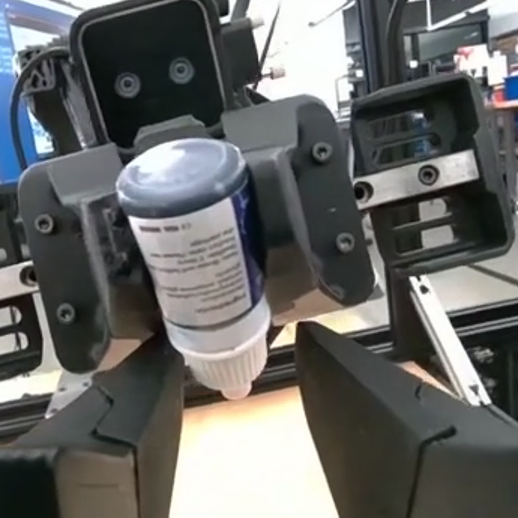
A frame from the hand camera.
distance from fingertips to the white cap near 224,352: 1.2 cm
